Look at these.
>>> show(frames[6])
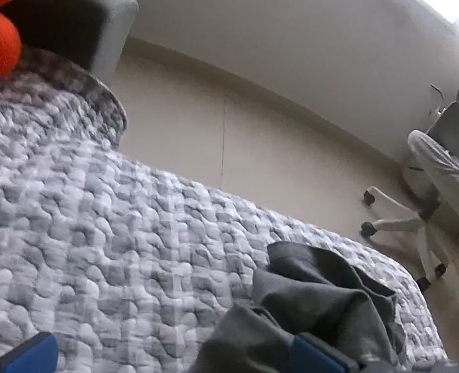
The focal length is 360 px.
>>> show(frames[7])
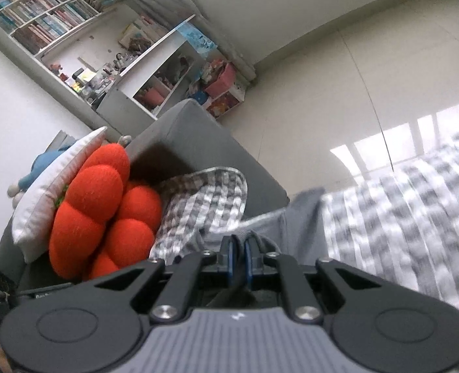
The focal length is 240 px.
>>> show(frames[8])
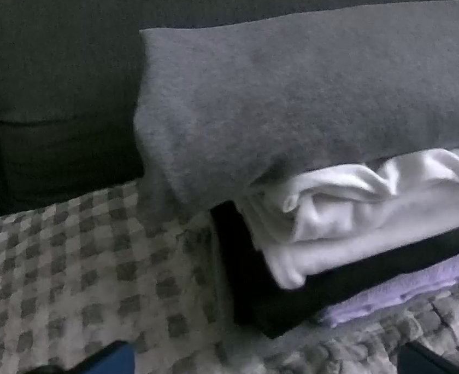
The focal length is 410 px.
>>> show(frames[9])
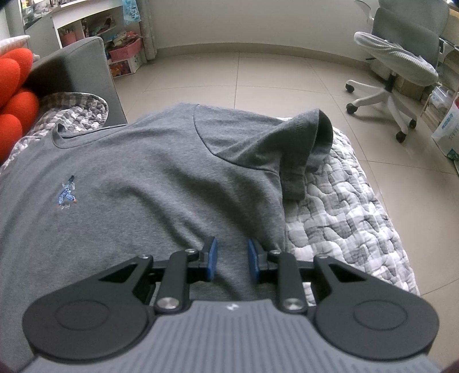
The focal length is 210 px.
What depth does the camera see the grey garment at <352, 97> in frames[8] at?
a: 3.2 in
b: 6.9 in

b

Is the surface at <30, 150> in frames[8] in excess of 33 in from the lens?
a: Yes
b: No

b

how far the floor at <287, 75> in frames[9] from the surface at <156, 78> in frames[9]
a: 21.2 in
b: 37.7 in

b

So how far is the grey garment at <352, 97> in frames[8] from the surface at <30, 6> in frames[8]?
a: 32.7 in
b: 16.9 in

b

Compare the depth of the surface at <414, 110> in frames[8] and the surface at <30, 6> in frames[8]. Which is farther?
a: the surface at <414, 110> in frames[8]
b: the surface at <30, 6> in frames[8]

b

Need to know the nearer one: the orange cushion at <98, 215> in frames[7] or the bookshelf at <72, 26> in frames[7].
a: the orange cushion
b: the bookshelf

a

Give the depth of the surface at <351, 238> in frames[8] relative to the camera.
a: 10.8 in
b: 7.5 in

b

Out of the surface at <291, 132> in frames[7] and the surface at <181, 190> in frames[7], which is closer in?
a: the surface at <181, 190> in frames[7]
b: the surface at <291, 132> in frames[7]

a

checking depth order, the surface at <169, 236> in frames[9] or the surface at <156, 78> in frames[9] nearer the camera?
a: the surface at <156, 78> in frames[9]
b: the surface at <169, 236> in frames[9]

b

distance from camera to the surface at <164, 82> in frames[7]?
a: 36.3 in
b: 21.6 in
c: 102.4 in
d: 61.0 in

d

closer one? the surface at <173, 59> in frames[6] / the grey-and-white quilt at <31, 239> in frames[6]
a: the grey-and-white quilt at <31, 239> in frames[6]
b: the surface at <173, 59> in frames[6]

a

